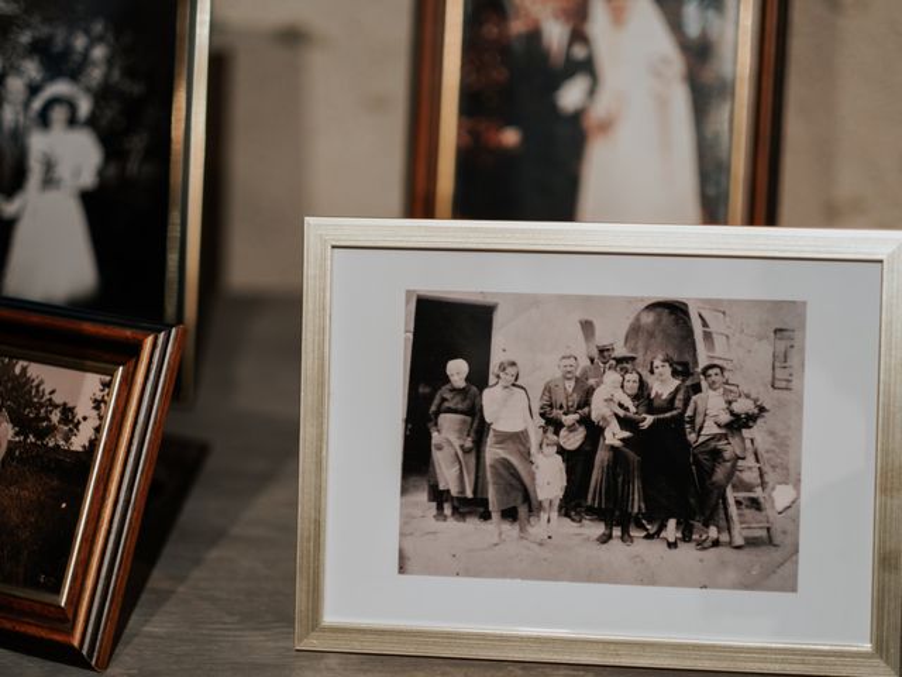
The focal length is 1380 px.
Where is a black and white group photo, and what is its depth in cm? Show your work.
Location: (602, 440)
Edge pixels: (405, 432), (799, 446)
Size in the image = √((799 − 405)² + (446 − 432)²) = 394 px
Physical size ≈ 17.0 cm
Depth = focal length × physical size / size in the image = 1380 × 17.0 / 394 = 59.5 cm
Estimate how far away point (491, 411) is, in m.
0.595
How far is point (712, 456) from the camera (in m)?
0.593
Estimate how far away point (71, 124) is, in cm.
75.7
